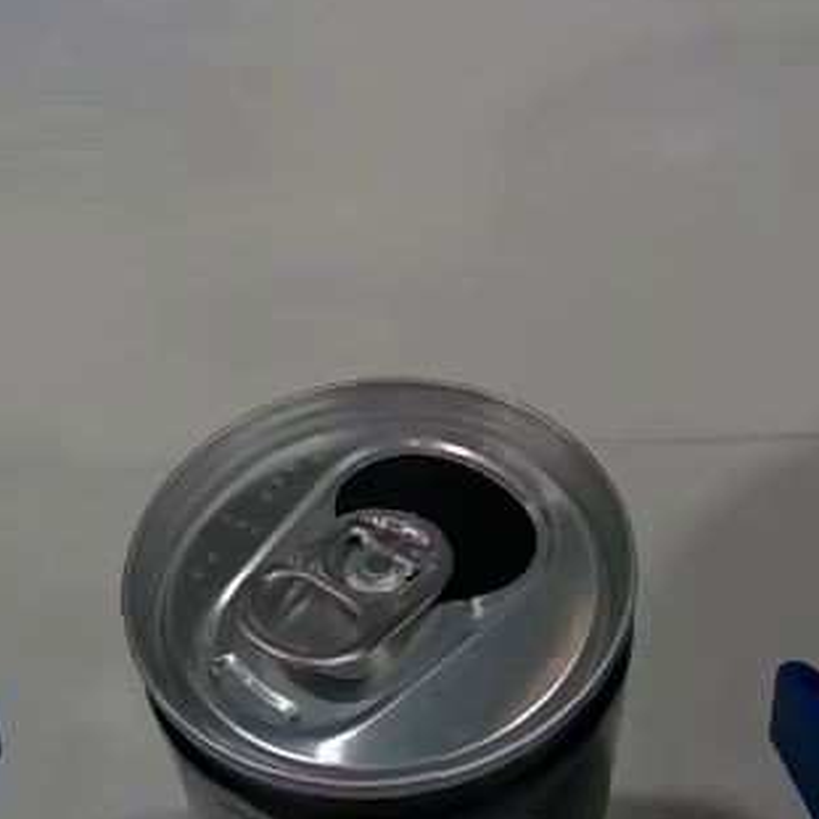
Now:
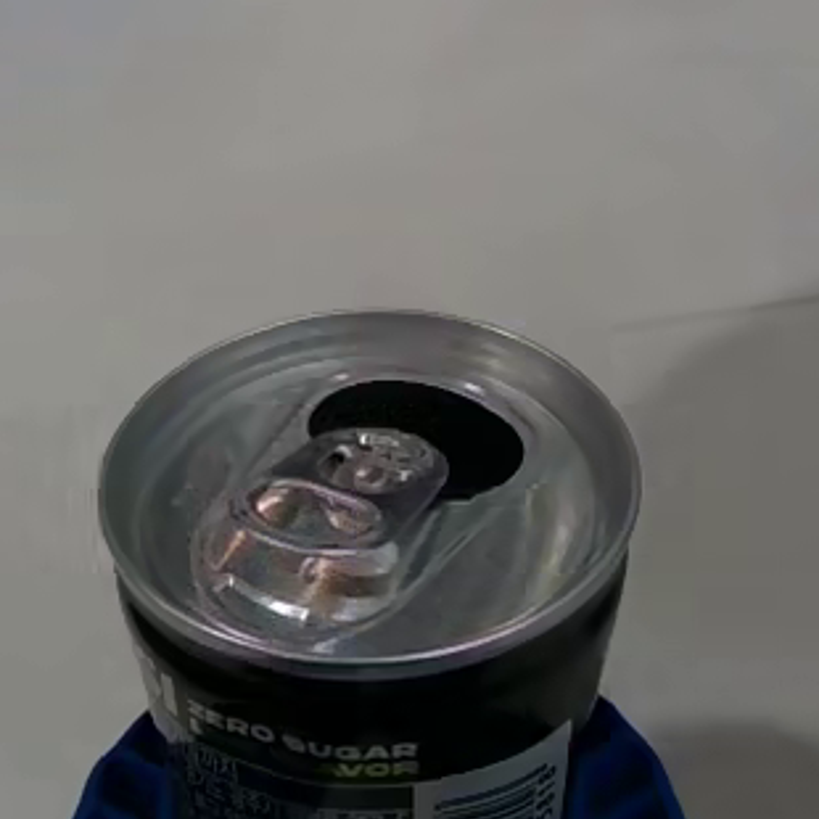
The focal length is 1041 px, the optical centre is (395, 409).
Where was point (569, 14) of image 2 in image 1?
[638, 102]
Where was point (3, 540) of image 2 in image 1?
[19, 599]
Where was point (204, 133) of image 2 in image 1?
[260, 185]
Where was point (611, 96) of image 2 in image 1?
[676, 193]
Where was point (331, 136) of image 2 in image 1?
[388, 203]
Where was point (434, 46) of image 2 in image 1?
[499, 120]
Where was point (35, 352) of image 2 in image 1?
[69, 399]
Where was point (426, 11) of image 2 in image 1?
[494, 83]
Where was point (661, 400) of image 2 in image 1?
[708, 526]
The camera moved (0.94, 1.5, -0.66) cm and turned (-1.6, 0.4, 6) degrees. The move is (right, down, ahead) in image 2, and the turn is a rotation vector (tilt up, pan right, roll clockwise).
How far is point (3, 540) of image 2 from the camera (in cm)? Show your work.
In image 1: (19, 599)
Lens distortion: small
With the camera's turn undone = (19, 599) rotated by (1.6, -0.4, -6) degrees = (33, 608)
Parallax in y = 608 − 540 = 68 px
Pixels from centre = 608 − 409 = 199 px
Depth = (focal length × move down − pixels from centre × move ahead) / parallax = (1041 × 1.5 − 199 × (-0.66)) / 68 = (1561.5 − (-131.34)) / 68 = 1692.84 / 68 = 24.9 cm
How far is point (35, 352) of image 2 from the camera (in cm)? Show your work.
In image 1: (69, 399)
Lens distortion: small
With the camera's turn undone = (69, 399) rotated by (1.6, -0.4, -6) degrees = (60, 405)
Parallax in y = 405 − 352 = 53 px
Pixels from centre = 405 − 409 = -4 px
Depth = (focal length × move down − pixels from centre × move ahead) / parallax = (1041 × 1.5 − (-4) × (-0.66)) / 53 = (1561.5 − 2.64) / 53 = 1558.86 / 53 = 29.4 cm
